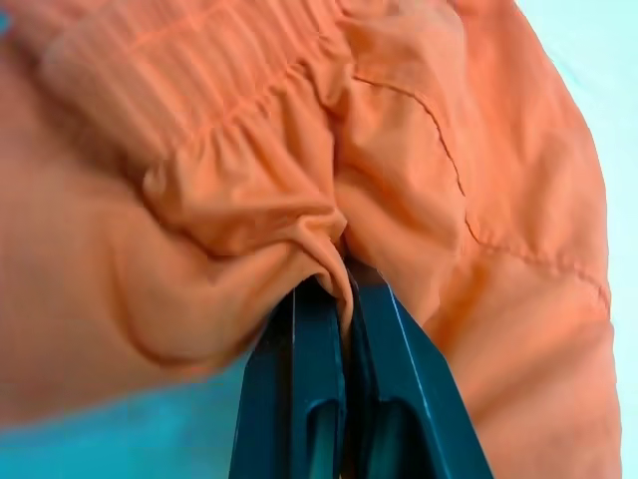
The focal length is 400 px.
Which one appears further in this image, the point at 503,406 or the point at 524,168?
the point at 524,168

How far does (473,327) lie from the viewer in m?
0.094

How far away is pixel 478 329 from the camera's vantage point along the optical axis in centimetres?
9.4

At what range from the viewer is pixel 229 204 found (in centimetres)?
6.9

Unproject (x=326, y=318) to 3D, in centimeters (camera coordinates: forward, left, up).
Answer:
(6.5, -0.2, -1.3)

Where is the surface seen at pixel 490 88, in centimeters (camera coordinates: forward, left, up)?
(13.2, -6.0, 5.1)

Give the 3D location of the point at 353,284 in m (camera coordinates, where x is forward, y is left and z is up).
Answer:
(0.072, -0.007, -0.008)

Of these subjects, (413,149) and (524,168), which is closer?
(413,149)

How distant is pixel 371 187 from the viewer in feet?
0.279

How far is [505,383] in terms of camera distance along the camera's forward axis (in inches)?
3.53

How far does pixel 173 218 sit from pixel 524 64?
0.132 metres

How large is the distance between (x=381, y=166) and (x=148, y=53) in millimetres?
49

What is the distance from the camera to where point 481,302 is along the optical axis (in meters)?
0.098

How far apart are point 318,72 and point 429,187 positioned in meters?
0.035

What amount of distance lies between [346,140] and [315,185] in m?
0.013

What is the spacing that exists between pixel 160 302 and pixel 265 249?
0.066ft

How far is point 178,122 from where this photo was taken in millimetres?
70

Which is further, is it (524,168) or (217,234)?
(524,168)

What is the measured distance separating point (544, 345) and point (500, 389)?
19mm

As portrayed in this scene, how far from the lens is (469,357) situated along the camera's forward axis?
91mm

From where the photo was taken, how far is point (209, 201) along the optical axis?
6.9 cm
